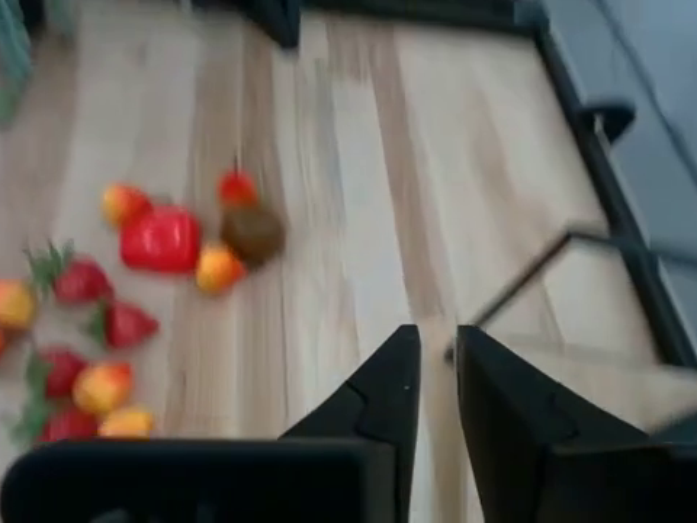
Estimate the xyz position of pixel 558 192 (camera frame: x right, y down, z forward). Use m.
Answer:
(0.220, -0.072, 0.473)

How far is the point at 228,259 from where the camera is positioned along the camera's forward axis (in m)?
0.349

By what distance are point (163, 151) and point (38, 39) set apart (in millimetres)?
166

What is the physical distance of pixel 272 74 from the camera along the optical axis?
1.584 ft

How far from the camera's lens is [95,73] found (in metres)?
0.444

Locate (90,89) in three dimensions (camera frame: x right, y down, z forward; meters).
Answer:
(-0.225, -0.151, 0.435)

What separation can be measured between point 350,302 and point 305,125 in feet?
0.618

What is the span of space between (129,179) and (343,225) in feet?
0.577

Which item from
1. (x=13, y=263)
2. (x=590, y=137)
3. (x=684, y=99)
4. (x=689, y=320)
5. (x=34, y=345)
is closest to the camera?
(x=34, y=345)

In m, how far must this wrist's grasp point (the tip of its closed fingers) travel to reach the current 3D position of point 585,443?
0.054

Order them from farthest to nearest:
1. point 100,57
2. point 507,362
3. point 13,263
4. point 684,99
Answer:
point 684,99 → point 100,57 → point 13,263 → point 507,362

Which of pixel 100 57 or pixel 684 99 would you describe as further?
pixel 684 99

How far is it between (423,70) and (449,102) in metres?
0.053

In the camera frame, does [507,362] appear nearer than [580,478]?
No

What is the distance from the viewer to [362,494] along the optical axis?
36 millimetres

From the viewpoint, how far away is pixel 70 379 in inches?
11.71

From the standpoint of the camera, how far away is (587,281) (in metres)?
0.423

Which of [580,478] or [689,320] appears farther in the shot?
[689,320]

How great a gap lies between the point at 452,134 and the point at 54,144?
35.8cm

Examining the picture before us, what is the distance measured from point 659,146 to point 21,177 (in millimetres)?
2587

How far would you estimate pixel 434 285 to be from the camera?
1.294 ft

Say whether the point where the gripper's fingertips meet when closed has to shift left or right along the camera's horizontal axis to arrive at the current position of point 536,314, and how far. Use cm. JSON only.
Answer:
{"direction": "right", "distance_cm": 14.3}

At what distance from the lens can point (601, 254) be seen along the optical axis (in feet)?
1.447

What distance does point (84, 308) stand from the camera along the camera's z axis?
0.340 metres

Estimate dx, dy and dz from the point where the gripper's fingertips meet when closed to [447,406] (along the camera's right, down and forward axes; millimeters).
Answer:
(54, 89, 238)

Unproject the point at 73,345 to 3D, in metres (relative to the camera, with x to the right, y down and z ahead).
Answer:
(-0.180, 0.055, 0.328)

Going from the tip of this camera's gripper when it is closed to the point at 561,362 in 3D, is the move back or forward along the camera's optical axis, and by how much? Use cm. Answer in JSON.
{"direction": "forward", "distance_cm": 21.9}
